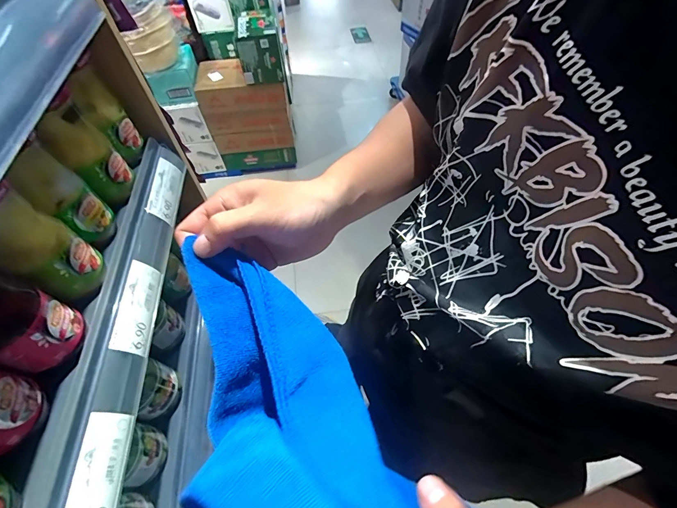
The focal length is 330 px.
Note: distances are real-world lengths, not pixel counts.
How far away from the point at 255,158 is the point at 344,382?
1786 mm

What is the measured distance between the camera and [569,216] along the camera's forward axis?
19.1cm

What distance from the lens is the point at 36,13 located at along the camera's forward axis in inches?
10.48

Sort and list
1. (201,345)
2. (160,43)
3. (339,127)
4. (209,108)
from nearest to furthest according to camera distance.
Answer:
1. (201,345)
2. (160,43)
3. (209,108)
4. (339,127)

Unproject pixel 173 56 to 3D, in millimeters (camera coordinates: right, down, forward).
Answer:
(-729, -874, 1451)

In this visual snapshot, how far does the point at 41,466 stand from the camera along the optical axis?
250mm

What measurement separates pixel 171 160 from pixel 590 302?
20.48 inches

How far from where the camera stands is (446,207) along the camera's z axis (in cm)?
29.5

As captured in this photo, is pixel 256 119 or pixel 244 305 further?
pixel 256 119

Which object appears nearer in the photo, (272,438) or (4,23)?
(272,438)

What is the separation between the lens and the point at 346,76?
246.6 cm

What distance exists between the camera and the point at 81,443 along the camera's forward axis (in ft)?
0.862

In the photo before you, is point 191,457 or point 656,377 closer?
point 656,377

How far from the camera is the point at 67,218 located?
12.62 inches

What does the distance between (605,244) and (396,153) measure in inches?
8.34

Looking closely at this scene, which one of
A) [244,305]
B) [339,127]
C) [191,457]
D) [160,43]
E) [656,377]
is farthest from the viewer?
[339,127]

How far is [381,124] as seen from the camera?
0.370 m

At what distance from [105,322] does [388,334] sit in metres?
0.282

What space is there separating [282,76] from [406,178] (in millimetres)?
1430

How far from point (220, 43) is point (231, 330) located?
183.8 cm

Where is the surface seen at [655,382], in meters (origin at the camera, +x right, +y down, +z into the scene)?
(0.154, 0.062, 0.159)

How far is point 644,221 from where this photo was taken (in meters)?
0.149

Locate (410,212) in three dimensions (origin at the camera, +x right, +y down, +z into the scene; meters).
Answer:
(0.085, -0.050, 0.388)
